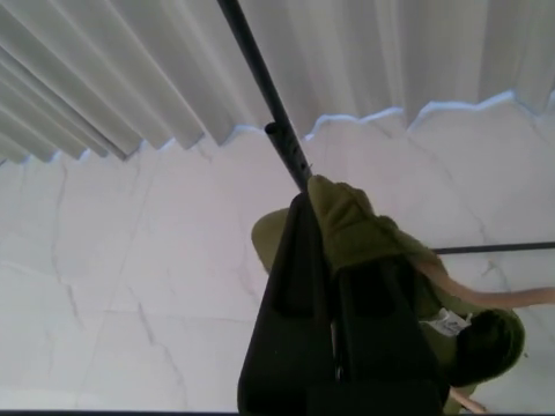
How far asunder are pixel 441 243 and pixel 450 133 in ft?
1.421

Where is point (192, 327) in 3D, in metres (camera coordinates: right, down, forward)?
(-0.293, 0.415, 1.305)

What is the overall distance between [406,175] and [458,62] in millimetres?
402

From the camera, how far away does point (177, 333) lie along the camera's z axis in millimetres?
1312

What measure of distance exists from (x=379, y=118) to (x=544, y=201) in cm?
63.5

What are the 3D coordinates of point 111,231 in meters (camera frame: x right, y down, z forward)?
(-0.718, 0.103, 1.642)

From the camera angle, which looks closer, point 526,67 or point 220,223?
point 526,67

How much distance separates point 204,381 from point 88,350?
0.493m

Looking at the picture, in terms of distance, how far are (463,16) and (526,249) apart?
704 millimetres

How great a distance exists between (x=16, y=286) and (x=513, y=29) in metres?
2.117

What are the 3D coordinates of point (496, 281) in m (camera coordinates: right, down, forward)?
(0.634, 0.212, 1.058)

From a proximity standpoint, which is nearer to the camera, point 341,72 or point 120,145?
point 341,72

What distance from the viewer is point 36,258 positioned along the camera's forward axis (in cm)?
170.9

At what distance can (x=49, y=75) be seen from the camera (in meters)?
1.435

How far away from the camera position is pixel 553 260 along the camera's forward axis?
1033 mm

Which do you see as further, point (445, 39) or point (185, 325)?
point (185, 325)

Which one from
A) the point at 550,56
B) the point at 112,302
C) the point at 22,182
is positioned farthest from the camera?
the point at 22,182

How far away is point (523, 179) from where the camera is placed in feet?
3.840

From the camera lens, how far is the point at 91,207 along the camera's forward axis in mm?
1751

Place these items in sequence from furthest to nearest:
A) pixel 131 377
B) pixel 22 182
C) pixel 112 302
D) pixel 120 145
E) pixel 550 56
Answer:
pixel 22 182, pixel 120 145, pixel 112 302, pixel 131 377, pixel 550 56

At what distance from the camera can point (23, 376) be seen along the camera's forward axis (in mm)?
1405

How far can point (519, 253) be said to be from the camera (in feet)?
3.506

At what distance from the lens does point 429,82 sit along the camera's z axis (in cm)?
129.6
